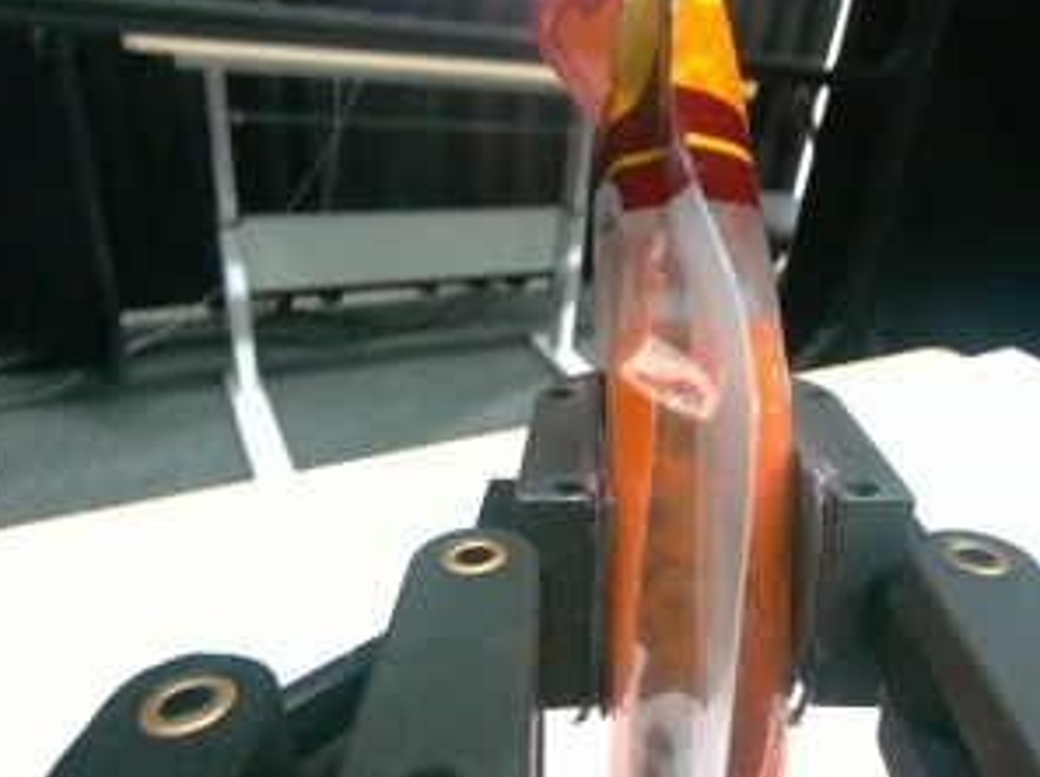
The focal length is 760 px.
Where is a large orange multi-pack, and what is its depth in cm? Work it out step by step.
Location: (639, 50)
Edges: (608, 415), (786, 400)
Span in the image = sqrt((786 - 608)^2 + (415 - 400)^2) = 179 px
Real span: about 1.9 cm
Distance from the camera = focal length * real span / span in the image = 760 * 1.9 / 179 = 8.1 cm
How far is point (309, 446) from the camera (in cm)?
149.9
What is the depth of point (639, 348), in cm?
7.9
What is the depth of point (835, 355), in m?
1.583
